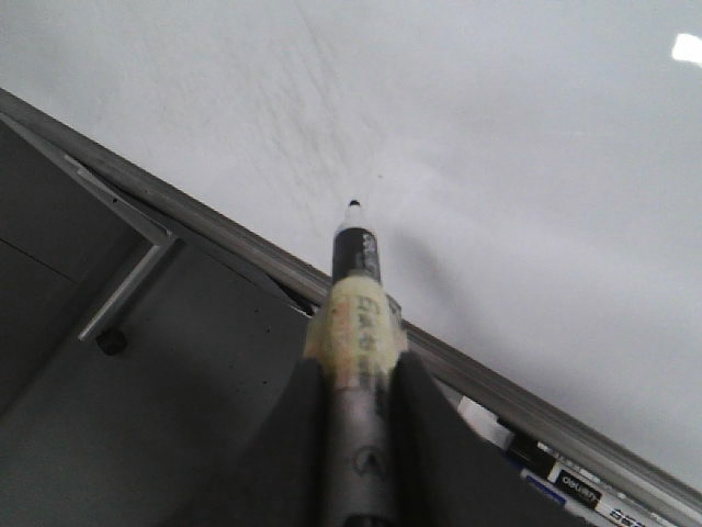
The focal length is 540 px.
Q1. Find the difference in distance from the camera, the point at (184, 215) versus the point at (392, 195). (Unit: m) Format: JSON
A1. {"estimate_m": 0.093}

Q2. I want to know how far the point at (122, 449) is from the point at (414, 135). (Unit: m) Format: JSON
A2. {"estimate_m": 1.183}

Q3. i need the depth for the point at (52, 57)
(Unit: m) Format: JSON
A3. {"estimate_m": 0.373}

Q4. Can you tell how far the point at (414, 135) is from the camera (m)? Format: JSON
A4. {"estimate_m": 0.236}

Q5. Between the point at (648, 133) and the point at (122, 449), how much farther out is the latter (m)? Format: JSON
A5. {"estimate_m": 0.993}

Q6. If I'm looking through this camera, how far away is the point at (18, 414) (m)? Format: JSON
A6. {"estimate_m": 1.266}

